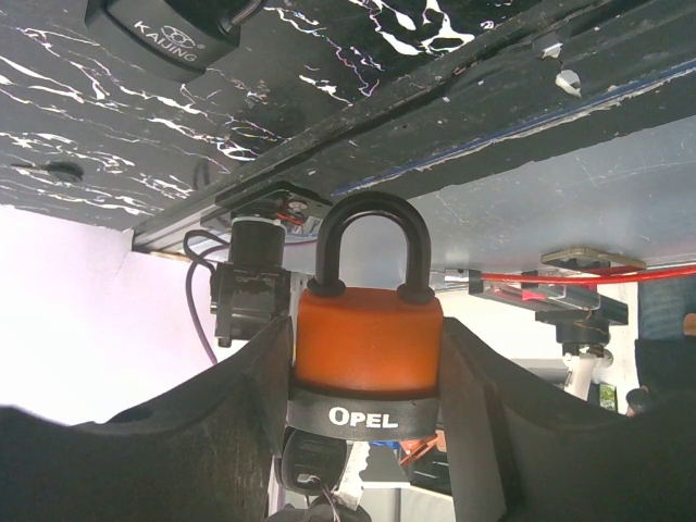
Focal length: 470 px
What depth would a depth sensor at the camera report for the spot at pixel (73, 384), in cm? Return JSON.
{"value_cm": 69.7}
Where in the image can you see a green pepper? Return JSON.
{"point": null}
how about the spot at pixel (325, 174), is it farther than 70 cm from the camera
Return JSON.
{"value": false}
